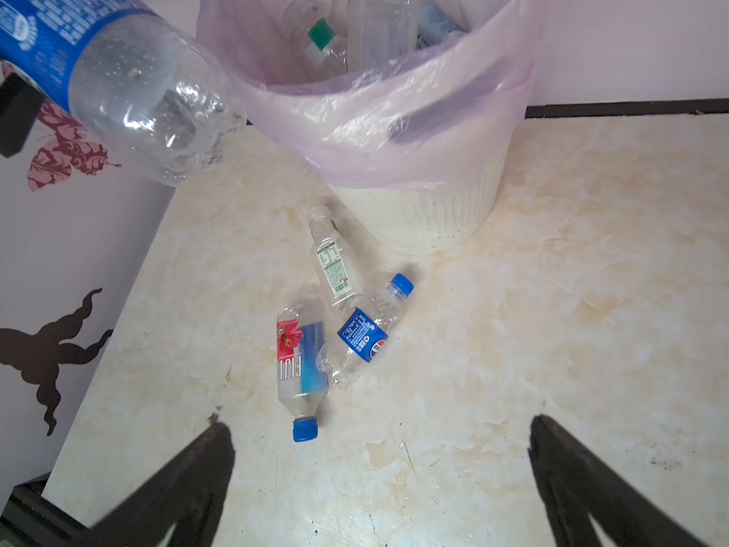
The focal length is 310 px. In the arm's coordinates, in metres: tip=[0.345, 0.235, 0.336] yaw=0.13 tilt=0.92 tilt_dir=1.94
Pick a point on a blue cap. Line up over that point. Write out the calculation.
Blue cap: at (306, 424)
Where the gripper would land: (454, 412)
Gap right in the image ≈ -0.178 m
Gap up in the image ≈ -0.012 m
Image right, in the arm's axes = (cos(yaw), sin(yaw)) = (cos(0.13), sin(0.13)) = (0.992, 0.130)
Image up, in the arm's axes = (-sin(yaw), cos(yaw)) = (-0.130, 0.992)
Move = gap right * image right + gap up * image up = -0.178 * (0.992, 0.130) + (-0.012) * (-0.130, 0.992) = (-0.175, -0.035) m
Goal = tip + move = (0.345, 0.235) + (-0.175, -0.035) = (0.170, 0.200) m
Distance to move = sqrt((-0.175)^2 + (-0.035)^2) = 0.178 m
Lined up before the move (within 0.02 m)? 0.178 >= 0.02, so no
